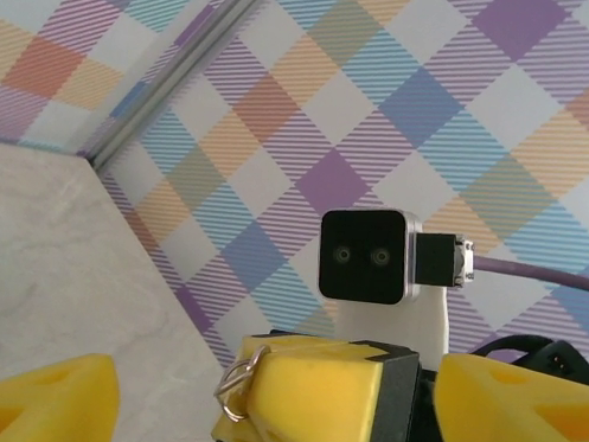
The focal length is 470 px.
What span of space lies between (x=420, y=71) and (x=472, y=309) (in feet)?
1.170

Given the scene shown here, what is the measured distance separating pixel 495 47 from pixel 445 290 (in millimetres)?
578

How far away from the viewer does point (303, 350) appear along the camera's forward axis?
146 mm

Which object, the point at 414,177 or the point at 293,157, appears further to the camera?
the point at 293,157

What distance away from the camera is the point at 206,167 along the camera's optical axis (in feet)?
2.655

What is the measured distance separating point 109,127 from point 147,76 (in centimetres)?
12.1

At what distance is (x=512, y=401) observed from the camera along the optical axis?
7.2 centimetres

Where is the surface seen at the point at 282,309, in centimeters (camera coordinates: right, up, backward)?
(-2.0, -14.3, -75.8)

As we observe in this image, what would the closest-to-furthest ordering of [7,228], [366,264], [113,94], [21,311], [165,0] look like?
1. [366,264]
2. [21,311]
3. [7,228]
4. [165,0]
5. [113,94]

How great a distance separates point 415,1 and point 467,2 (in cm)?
7.5

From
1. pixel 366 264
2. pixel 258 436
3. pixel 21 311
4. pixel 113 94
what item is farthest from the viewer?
pixel 113 94

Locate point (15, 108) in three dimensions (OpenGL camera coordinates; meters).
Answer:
(-0.408, 0.165, -0.653)

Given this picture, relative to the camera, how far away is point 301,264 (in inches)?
29.52

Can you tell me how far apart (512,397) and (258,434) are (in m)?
0.074

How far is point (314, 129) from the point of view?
74.7 centimetres

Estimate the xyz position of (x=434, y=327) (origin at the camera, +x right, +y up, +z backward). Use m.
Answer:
(0.060, -0.046, -0.204)

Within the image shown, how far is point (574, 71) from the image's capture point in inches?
25.02

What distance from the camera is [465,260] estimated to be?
209 mm

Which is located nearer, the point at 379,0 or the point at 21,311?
the point at 21,311

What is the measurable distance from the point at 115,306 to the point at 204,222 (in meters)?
0.239

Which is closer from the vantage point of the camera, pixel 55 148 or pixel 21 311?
pixel 21 311

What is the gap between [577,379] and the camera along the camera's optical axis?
0.220 m

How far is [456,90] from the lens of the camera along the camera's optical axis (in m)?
0.681
